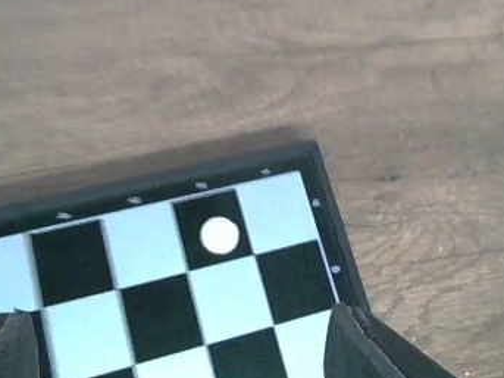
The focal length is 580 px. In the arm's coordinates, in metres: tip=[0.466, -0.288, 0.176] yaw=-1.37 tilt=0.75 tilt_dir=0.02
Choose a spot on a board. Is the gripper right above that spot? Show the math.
Board: at (181, 291)
Spot straight below the gripper: (122, 327)
Offset right in the picture ≈ 0.025 m
Offset up in the picture ≈ 0.014 m
Picture right, in the arm's axes = (cos(yaw), sin(yaw)) = (cos(-1.37), sin(-1.37)) = (0.199, -0.980)
Picture up, in the arm's axes = (-sin(yaw), cos(yaw)) = (0.980, 0.199)
Move = offset right × picture right + offset up × picture up = 0.025 × (0.199, -0.980) + 0.014 × (0.980, 0.199) = (0.019, -0.022) m
Target = tip + move = (0.466, -0.288) + (0.019, -0.022) = (0.485, -0.310) m
Distance to move = √(0.019² + (-0.022)²) = 0.029 m
Lined up (within 0.02 m)? 0.029 ≥ 0.02, so no
